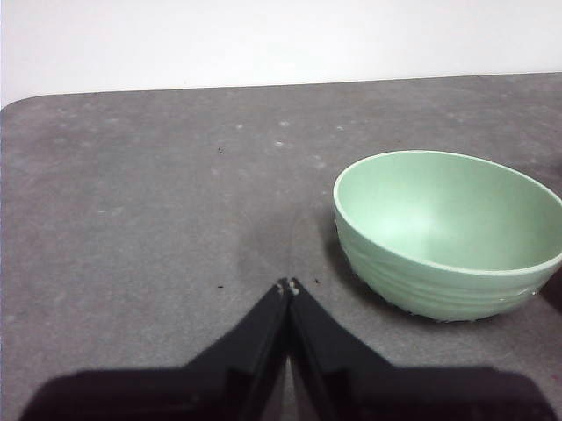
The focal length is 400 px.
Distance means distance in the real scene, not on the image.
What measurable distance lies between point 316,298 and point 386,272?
0.077 m

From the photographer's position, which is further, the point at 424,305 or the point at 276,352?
the point at 424,305

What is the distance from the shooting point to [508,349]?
0.258 m

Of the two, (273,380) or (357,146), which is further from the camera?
(357,146)

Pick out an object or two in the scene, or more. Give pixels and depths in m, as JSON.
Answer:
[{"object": "green bowl", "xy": [447, 229], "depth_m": 0.333}]

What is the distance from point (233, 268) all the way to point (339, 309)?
0.092 meters

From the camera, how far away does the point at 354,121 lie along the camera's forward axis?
607 mm

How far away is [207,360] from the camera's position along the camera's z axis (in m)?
0.081

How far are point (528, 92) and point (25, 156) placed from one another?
0.803 meters

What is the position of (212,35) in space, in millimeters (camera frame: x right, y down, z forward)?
(-135, -317, 721)

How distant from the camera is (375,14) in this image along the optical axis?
2.432 feet

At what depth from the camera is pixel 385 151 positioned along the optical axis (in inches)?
20.34

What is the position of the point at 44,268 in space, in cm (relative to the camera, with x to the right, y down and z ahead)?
(-19.6, 4.7, 32.2)

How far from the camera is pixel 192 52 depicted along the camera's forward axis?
2.396 feet

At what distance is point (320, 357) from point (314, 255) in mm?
258

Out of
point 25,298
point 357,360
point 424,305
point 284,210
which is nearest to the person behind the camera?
point 357,360

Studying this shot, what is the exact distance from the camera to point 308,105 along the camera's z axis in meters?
0.673

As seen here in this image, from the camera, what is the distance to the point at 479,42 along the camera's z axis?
79.5 cm
